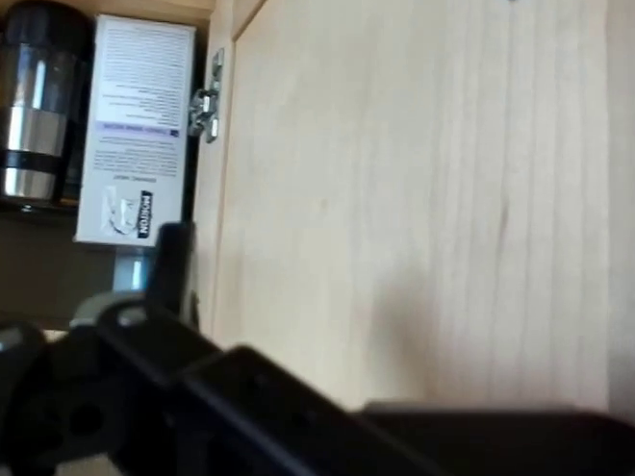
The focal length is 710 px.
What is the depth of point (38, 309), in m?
0.664
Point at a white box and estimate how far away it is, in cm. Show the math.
Position in the image: (132, 190)
Edge pixels: (126, 245), (149, 21)
Span in the image = √((149 − 126)² + (245 − 21)²) = 225 px
Real span ≈ 16.2 cm
Depth = focal length × real span ÷ span in the image = 710 × 16.2 ÷ 225 = 51.1 cm
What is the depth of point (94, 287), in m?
0.672
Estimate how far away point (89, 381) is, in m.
0.112
